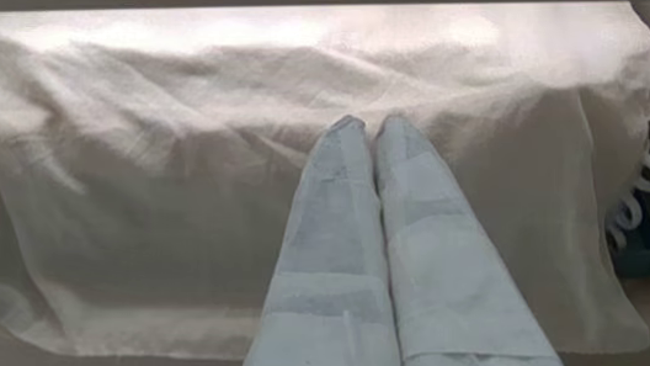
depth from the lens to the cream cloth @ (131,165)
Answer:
about 32.2 inches
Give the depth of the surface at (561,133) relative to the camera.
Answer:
about 31.0 inches
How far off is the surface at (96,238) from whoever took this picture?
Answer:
about 33.1 inches
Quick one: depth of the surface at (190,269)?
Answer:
about 33.6 inches
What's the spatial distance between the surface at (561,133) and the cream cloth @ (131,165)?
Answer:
about 17.0 inches
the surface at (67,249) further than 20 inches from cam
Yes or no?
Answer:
yes
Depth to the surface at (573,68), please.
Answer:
about 31.5 inches
